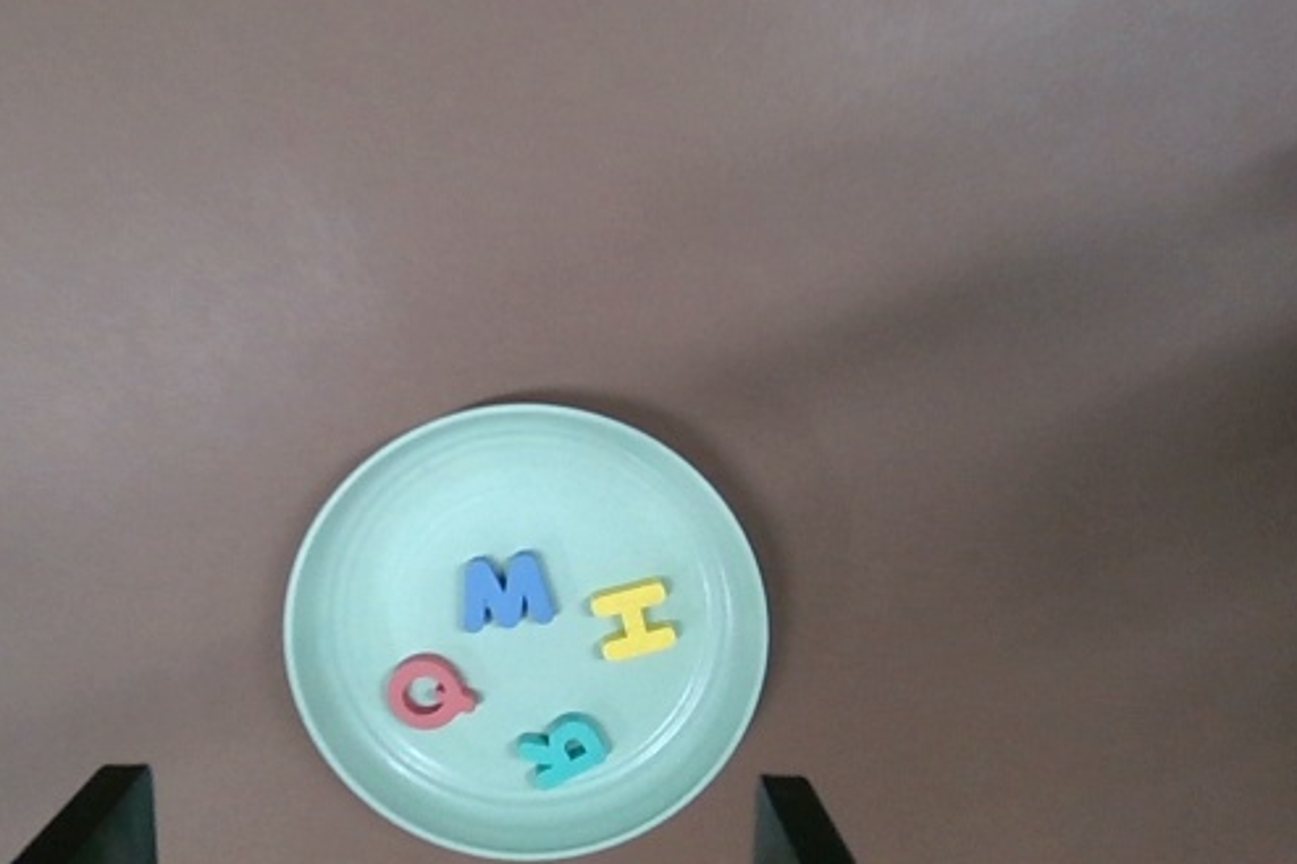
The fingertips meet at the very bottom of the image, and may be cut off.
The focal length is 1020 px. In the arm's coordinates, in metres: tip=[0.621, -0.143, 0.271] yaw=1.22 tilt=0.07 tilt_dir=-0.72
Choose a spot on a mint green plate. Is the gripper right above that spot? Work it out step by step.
Mint green plate: pixel (557, 481)
Going straight down, the gripper lands at: (515, 488)
Gap right in the picture ≈ 0.018 m
Gap up in the picture ≈ 0.002 m
Picture right, in the arm's axes = (cos(yaw), sin(yaw)) = (cos(1.22), sin(1.22)) = (0.344, 0.939)
Picture up, in the arm's axes = (-sin(yaw), cos(yaw)) = (-0.939, 0.344)
Move = gap right × picture right + gap up × picture up = 0.018 × (0.344, 0.939) + 0.002 × (-0.939, 0.344) = (0.004, 0.018) m
Target = tip + move = (0.621, -0.143) + (0.004, 0.018) = (0.625, -0.125) m
Distance to move = √(0.004² + 0.018²) = 0.018 m
Lined up (within 0.02 m)? 0.018 < 0.02, so yes
